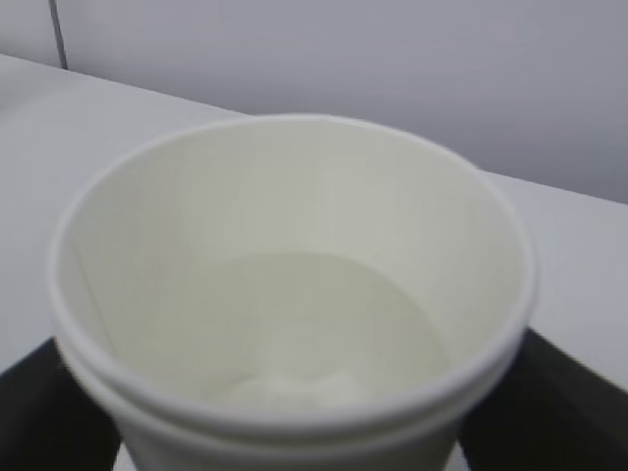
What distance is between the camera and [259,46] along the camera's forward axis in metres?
0.33

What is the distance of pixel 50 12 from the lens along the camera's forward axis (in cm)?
37.9

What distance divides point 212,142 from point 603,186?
244 mm

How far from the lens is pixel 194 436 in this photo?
0.07 meters

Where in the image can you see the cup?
[293,317]

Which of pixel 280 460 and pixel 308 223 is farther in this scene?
pixel 308 223

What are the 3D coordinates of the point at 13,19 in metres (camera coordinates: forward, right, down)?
(0.400, -0.218, -0.157)

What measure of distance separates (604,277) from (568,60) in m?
0.11

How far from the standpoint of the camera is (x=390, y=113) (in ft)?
1.04

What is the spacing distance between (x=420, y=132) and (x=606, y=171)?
0.09m

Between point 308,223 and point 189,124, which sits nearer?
point 308,223

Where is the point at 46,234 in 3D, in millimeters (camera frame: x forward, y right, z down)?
(233, -111, -1)

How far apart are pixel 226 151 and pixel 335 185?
0.02 m

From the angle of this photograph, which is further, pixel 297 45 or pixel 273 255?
pixel 297 45

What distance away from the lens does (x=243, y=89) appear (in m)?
0.35

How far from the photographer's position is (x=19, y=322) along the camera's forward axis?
7.60 inches

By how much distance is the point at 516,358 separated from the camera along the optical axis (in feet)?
0.29

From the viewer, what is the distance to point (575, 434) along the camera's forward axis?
7.2 centimetres
